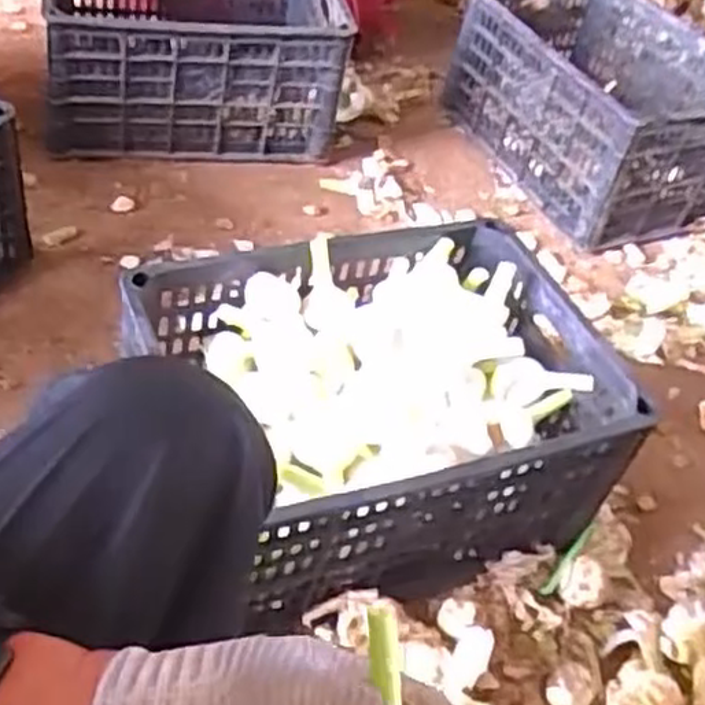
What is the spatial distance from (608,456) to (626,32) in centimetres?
102.9

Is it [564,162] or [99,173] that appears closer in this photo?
[99,173]

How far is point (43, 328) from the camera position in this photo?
3.523 ft

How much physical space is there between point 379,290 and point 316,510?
32.6 centimetres

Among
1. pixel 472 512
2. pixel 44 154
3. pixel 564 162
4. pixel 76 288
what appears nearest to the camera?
pixel 472 512

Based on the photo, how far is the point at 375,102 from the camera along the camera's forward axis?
157.4 cm

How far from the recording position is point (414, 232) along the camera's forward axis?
1.007 metres

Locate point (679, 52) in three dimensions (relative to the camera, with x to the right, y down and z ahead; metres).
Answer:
(0.548, -0.509, 1.593)

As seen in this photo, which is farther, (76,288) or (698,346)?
(698,346)

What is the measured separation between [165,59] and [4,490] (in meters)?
1.004

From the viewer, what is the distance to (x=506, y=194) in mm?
1490

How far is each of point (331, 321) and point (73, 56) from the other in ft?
1.892

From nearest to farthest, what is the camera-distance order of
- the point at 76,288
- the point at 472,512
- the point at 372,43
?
the point at 472,512 < the point at 76,288 < the point at 372,43

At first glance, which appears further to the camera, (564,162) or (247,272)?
(564,162)

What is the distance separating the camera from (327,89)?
1.371 meters

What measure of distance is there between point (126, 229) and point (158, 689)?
1.033 meters

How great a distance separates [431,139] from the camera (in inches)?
60.87

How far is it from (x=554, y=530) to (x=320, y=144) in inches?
28.70

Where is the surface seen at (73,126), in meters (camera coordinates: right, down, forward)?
(-0.411, -0.333, 1.289)

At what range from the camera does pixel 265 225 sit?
1.342m

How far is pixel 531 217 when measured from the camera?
1.460 meters

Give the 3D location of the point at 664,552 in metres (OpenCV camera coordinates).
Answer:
(0.337, 0.217, 1.051)

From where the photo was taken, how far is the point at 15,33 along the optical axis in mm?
1468
